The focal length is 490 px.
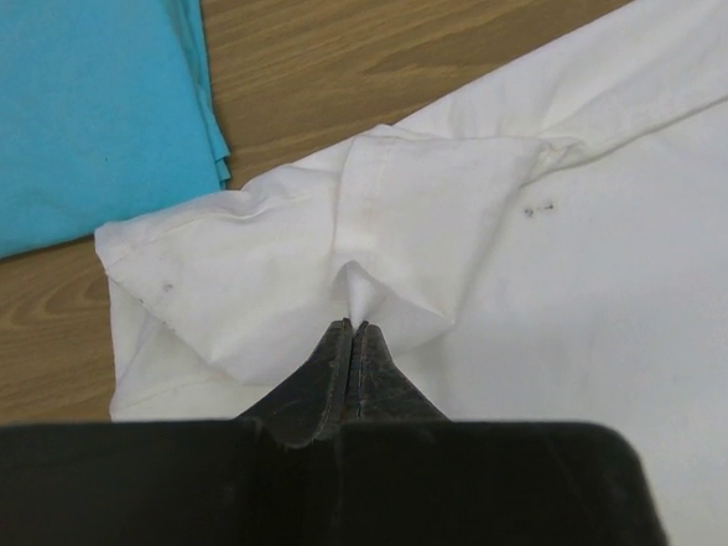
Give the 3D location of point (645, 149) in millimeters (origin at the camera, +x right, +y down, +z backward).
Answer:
(144, -63, -243)

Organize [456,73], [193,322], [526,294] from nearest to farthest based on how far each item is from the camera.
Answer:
[193,322] → [526,294] → [456,73]

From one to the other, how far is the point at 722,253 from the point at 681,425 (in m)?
0.086

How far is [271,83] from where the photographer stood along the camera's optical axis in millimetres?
282

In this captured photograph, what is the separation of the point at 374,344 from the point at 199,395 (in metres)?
0.166

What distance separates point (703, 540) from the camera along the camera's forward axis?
0.213m

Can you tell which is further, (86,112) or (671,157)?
(86,112)

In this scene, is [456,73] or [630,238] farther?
[456,73]

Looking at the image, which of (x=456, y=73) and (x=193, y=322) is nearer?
(x=193, y=322)

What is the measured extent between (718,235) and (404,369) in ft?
0.552

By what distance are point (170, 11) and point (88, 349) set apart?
0.631 feet

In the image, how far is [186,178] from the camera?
0.264m

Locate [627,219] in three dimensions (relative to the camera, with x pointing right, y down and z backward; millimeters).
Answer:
(132, -27, -239)

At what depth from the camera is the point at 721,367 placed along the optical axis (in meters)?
0.223

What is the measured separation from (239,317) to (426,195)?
10.2cm

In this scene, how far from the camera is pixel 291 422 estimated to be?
0.246 feet

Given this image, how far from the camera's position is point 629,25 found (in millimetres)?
251

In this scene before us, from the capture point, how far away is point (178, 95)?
0.264m

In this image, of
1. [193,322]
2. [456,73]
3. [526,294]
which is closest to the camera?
[193,322]

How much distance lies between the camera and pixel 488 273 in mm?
244

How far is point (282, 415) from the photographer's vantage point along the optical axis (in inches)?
3.11

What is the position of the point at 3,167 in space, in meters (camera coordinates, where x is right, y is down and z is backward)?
(-0.201, -0.058, -0.273)

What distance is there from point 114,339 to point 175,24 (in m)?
0.178
